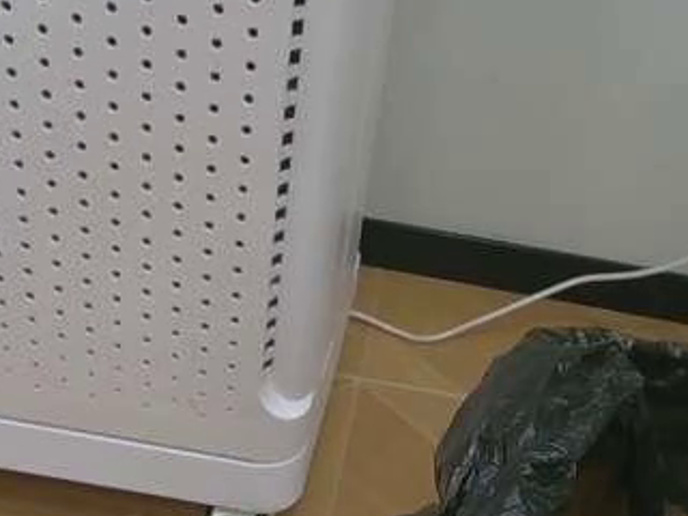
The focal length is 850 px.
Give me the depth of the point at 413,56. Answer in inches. 35.9 inches
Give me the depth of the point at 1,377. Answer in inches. 20.9 inches
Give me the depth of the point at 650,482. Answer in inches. 10.2 inches
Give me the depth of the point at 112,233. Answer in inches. 18.7 inches
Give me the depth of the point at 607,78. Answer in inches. 34.9 inches
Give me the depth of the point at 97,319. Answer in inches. 19.8 inches
